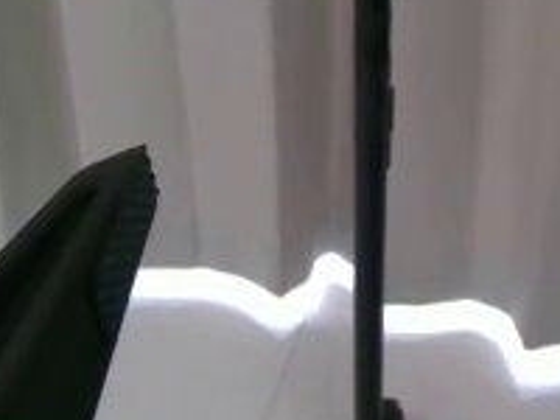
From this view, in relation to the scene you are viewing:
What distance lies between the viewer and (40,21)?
1201mm

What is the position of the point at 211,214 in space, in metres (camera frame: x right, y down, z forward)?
(-0.088, 0.006, 1.257)

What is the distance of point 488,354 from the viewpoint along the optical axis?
1138mm

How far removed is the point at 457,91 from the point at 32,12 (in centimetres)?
54.0

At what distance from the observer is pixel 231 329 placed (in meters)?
1.200

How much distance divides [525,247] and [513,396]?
208 mm

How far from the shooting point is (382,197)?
2.162 ft

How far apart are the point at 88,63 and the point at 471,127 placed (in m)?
0.494

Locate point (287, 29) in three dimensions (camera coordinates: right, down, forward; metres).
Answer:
(0.010, -0.215, 1.098)

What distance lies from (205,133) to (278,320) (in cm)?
26.1

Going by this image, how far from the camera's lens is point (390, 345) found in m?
1.167

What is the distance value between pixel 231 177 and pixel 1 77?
322mm

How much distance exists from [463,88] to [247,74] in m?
0.265

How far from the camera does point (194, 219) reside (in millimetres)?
1267

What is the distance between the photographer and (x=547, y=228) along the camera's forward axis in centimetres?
114.2

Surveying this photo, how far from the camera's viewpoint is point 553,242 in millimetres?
1152

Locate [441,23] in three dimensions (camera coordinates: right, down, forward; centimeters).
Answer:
(19.2, -22.2, 107.0)

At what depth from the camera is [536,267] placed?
1.165m

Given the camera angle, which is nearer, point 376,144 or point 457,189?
point 376,144
